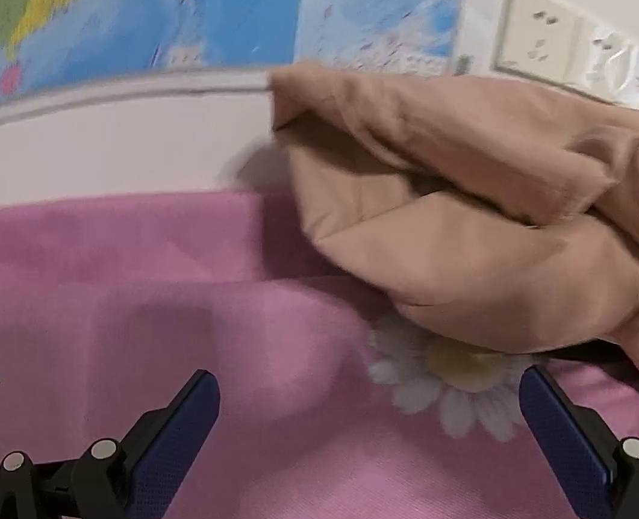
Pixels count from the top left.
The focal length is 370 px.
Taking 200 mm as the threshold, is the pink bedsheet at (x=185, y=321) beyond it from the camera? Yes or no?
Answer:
Yes
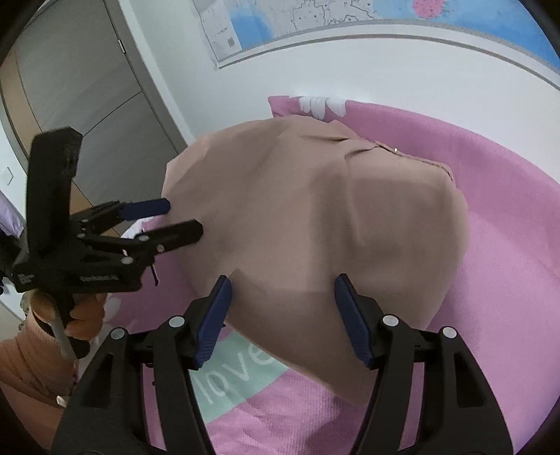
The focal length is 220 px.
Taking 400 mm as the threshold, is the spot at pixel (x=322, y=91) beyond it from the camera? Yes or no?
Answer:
No
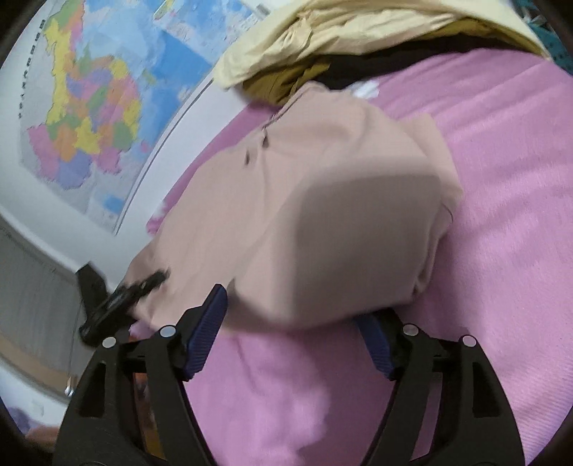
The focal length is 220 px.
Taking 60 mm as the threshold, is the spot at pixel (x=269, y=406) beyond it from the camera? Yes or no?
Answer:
Yes
